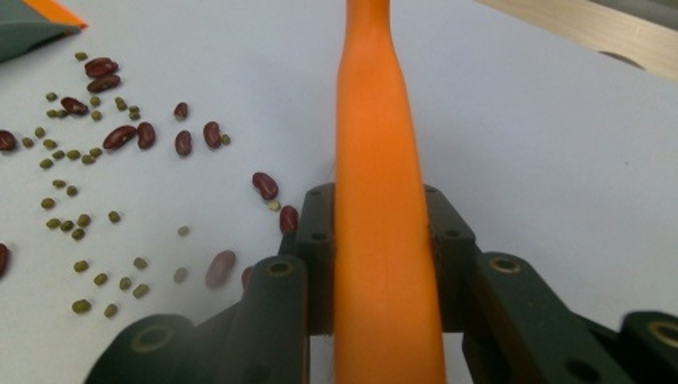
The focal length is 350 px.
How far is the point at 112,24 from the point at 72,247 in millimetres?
161

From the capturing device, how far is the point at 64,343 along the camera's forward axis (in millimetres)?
128

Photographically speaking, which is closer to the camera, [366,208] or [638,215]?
[366,208]

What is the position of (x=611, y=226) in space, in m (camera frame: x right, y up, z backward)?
(0.126, -0.016, -0.158)

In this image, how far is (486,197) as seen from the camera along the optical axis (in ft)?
0.541

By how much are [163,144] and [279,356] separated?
0.523 feet

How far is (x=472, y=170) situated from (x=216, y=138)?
13.0cm

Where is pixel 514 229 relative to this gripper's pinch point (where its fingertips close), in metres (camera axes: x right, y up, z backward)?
(0.071, -0.011, -0.044)

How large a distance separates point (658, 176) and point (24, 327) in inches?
11.36

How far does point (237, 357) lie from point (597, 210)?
7.01 inches

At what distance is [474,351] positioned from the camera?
0.225ft

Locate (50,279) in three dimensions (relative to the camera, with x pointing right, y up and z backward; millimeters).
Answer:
(-117, -36, -140)

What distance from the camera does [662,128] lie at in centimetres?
19.1

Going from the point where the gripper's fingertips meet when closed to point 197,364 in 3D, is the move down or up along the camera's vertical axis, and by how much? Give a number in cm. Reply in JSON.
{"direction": "down", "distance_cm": 2.2}

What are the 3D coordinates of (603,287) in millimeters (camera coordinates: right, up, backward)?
(111, -40, -144)

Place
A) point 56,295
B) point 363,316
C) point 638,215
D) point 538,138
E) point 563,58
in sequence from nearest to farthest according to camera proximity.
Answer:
1. point 363,316
2. point 56,295
3. point 638,215
4. point 538,138
5. point 563,58

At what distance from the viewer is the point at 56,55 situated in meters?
0.212

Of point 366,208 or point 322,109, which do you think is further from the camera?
point 322,109

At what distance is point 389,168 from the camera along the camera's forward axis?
79mm

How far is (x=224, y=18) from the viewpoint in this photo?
235 millimetres

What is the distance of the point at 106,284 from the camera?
0.140 metres

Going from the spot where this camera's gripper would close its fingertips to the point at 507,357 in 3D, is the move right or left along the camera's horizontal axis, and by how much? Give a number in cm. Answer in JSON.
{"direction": "right", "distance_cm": 1.7}

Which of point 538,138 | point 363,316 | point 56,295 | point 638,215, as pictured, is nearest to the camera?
point 363,316

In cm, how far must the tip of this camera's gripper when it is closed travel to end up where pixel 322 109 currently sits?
9.6

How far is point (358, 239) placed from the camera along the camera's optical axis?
0.252ft

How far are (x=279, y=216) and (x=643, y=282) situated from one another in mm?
158
